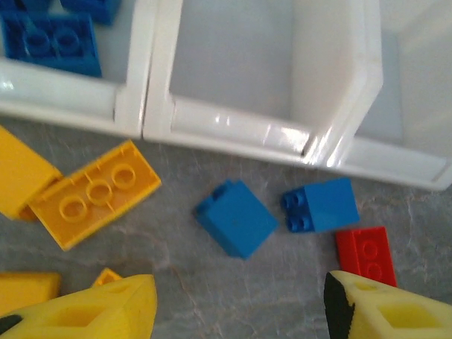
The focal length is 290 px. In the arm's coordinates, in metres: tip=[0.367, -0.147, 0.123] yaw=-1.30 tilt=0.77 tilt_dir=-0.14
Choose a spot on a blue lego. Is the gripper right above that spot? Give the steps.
Blue lego: pixel (235, 219)
Where the gripper would land: (181, 270)
Offset right in the picture ≈ 0.027 m
Offset up in the picture ≈ 0.031 m
Picture right, in the arm's axes = (cos(yaw), sin(yaw)) = (cos(-1.30), sin(-1.30)) = (0.267, -0.964)
Picture up, in the arm's axes = (-sin(yaw), cos(yaw)) = (0.964, 0.267)
Move = offset right × picture right + offset up × picture up = 0.027 × (0.267, -0.964) + 0.031 × (0.964, 0.267) = (0.037, -0.018) m
New position = tip + move = (0.367, -0.147) + (0.037, -0.018) = (0.404, -0.165) m
Distance to move = √(0.037² + (-0.018)²) = 0.041 m
Lined up (within 0.02 m)? 0.041 ≥ 0.02, so no
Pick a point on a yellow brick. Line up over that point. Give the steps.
Yellow brick: pixel (91, 197)
Where the gripper would land: (181, 270)
Offset right in the picture ≈ -0.055 m
Offset up in the picture ≈ 0.041 m
Picture right, in the arm's axes = (cos(yaw), sin(yaw)) = (cos(-1.30), sin(-1.30)) = (0.267, -0.964)
Picture up, in the arm's axes = (-sin(yaw), cos(yaw)) = (0.964, 0.267)
Move = offset right × picture right + offset up × picture up = -0.055 × (0.267, -0.964) + 0.041 × (0.964, 0.267) = (0.025, 0.064) m
New position = tip + move = (0.367, -0.147) + (0.025, 0.064) = (0.392, -0.083) m
Distance to move = √(0.025² + 0.064²) = 0.069 m
Lined up before the move (within 0.02 m)? 0.069 ≥ 0.02, so no
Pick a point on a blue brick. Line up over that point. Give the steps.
Blue brick: pixel (60, 42)
Where the gripper would land: (181, 270)
Offset right in the picture ≈ -0.082 m
Offset up in the picture ≈ 0.136 m
Picture right, in the arm's axes = (cos(yaw), sin(yaw)) = (cos(-1.30), sin(-1.30)) = (0.267, -0.964)
Picture up, in the arm's axes = (-sin(yaw), cos(yaw)) = (0.964, 0.267)
Move = offset right × picture right + offset up × picture up = -0.082 × (0.267, -0.964) + 0.136 × (0.964, 0.267) = (0.109, 0.115) m
New position = tip + move = (0.367, -0.147) + (0.109, 0.115) = (0.476, -0.032) m
Distance to move = √(0.109² + 0.115²) = 0.158 m
Lined up before the move (within 0.02 m)? 0.158 ≥ 0.02, so no
